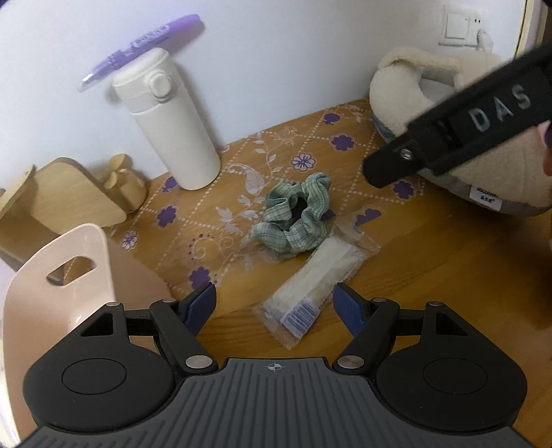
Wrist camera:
green checked scrunchie (x, y): (297, 215)
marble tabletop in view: No
desk pixel: (431, 275)
pixel (386, 40) camera distance (mm): 270
pixel (375, 116)–pixel (339, 181) distance (mm): 90
white flask (x, y): (172, 124)
range to the purple pen (mm): 172
